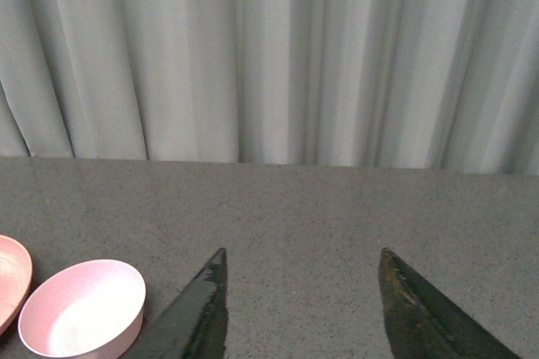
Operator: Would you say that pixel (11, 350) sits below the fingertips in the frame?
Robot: Yes.
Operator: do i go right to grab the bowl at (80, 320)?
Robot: No
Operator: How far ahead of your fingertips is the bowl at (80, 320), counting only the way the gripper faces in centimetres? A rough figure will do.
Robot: That'd be 21 centimetres.
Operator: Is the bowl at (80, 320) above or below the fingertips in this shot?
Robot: In the shot, the bowl at (80, 320) is below the fingertips.
